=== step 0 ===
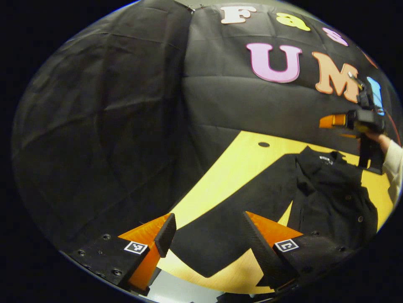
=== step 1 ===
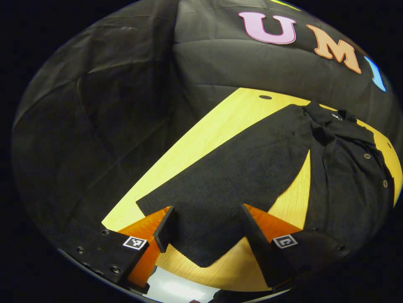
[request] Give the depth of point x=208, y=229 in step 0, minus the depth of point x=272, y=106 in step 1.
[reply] -16.9 centimeters.
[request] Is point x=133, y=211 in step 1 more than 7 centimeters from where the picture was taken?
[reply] Yes.
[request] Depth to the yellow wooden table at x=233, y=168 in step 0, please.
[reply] Approx. 36.1 centimeters.
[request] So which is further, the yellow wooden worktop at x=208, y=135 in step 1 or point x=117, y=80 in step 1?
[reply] Point x=117, y=80 in step 1.
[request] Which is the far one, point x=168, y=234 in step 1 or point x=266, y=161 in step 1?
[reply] Point x=266, y=161 in step 1.
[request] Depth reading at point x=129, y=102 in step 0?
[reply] Approx. 41.0 centimeters.
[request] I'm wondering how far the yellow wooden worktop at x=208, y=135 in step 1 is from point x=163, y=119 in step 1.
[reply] Approx. 41.2 centimeters.
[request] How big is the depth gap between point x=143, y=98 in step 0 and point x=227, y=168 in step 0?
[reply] Approx. 9.9 centimeters.
